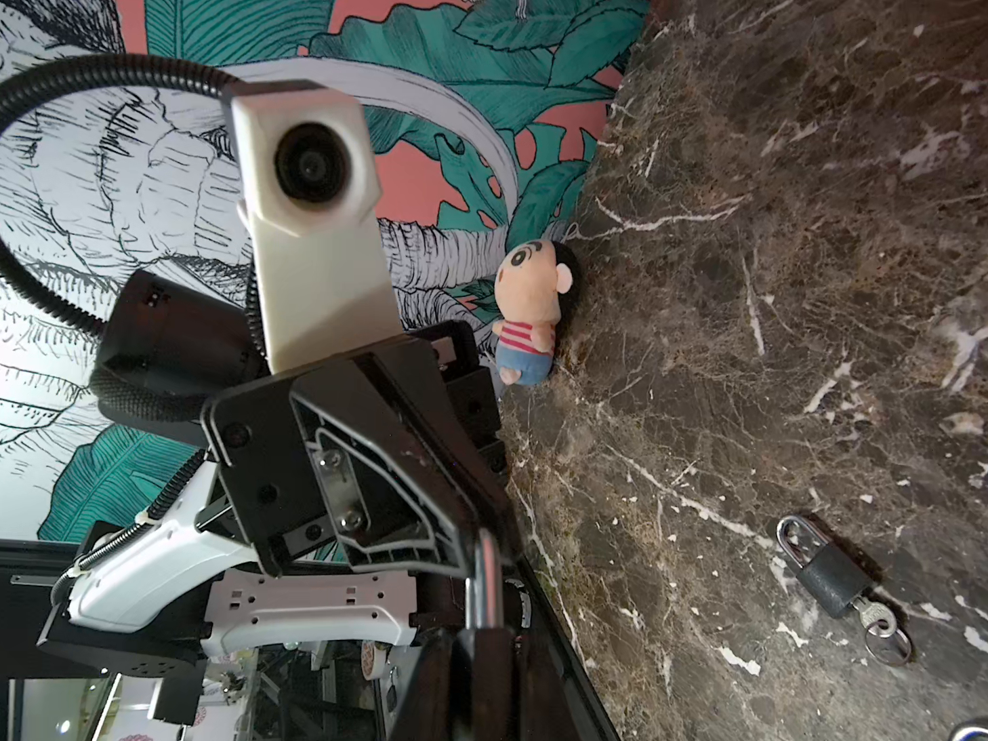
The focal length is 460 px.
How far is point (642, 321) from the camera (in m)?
0.474
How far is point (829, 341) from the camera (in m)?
0.309
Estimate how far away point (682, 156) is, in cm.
46.7
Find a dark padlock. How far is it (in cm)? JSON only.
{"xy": [833, 578], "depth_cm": 27.1}
